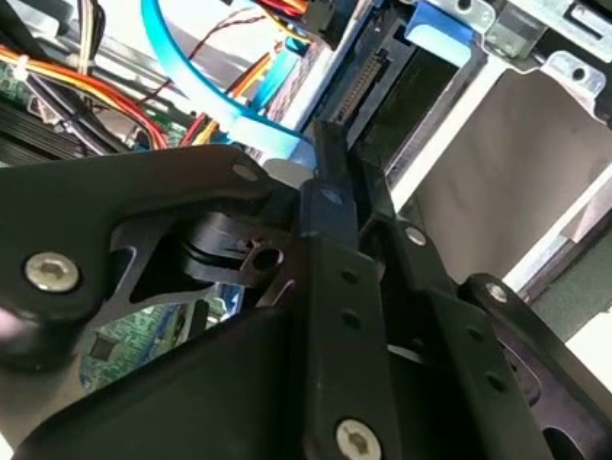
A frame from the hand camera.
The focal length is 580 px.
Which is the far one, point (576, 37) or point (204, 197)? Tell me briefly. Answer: Point (576, 37), by depth.
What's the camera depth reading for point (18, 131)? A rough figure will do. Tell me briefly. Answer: 0.31 metres or so.
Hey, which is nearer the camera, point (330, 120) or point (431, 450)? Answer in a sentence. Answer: Point (431, 450) is closer.
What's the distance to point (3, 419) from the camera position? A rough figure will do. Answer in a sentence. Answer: It's roughly 0.07 metres from the lens.
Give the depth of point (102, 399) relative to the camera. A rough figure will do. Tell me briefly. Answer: Close to 0.07 metres.
